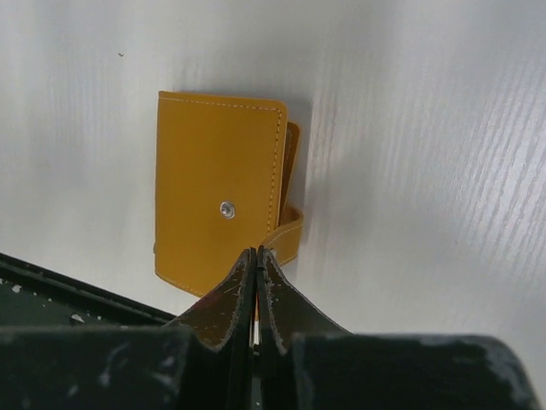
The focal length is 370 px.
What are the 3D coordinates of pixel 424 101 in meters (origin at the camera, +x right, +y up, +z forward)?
(0.064, 0.043, 0.157)

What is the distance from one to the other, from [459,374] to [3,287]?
36.0cm

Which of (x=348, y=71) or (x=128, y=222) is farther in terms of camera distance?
(x=128, y=222)

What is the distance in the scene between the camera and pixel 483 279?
168 millimetres

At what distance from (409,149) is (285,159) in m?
0.06

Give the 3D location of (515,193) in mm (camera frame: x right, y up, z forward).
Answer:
(100, 5, 155)

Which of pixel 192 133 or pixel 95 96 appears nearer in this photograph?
pixel 192 133

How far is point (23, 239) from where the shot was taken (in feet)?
0.90

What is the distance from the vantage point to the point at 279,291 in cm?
9.9

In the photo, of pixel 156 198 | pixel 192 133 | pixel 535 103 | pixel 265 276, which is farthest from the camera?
pixel 156 198

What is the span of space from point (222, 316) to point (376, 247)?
117mm

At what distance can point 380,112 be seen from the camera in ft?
0.54

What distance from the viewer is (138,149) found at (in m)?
0.21

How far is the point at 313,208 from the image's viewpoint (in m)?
0.19

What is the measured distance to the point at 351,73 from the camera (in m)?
0.16

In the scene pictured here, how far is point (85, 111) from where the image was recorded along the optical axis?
222 mm

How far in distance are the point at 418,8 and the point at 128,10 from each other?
144mm

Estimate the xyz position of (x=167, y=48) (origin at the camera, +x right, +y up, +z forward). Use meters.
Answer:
(-0.055, 0.081, 0.192)

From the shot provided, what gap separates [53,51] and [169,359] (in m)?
0.25

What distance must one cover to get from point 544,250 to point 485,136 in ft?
0.18

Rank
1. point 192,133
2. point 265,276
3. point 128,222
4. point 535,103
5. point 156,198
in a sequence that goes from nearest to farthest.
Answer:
point 265,276
point 535,103
point 192,133
point 156,198
point 128,222

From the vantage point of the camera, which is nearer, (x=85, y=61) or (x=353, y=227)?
(x=353, y=227)

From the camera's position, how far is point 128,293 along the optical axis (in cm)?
25.2
